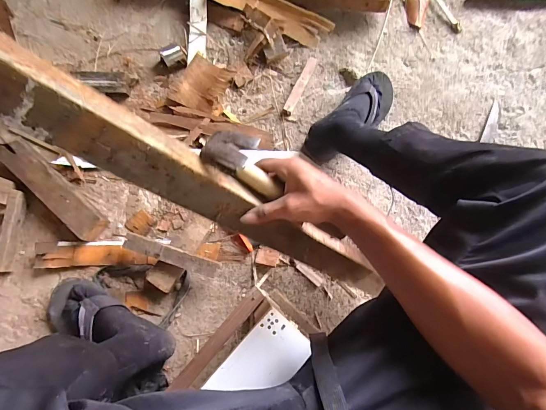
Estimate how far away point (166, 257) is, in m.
0.662
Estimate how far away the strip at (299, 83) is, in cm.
81.8
